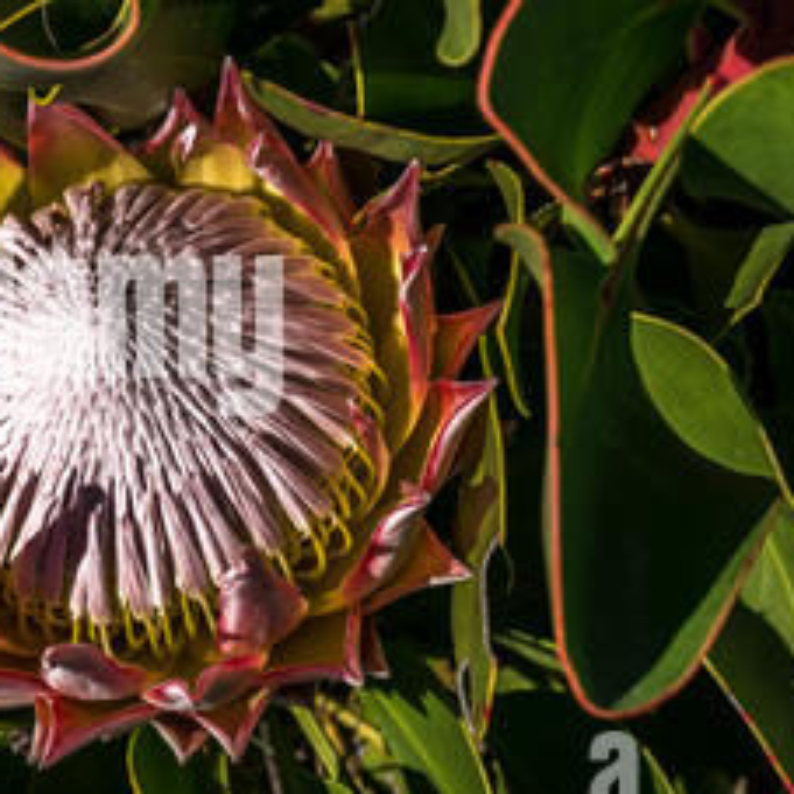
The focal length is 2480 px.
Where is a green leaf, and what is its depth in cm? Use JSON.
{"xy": [627, 501], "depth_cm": 55.5}
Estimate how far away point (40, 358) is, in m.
0.619
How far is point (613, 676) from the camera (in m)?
0.538
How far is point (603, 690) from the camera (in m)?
0.537
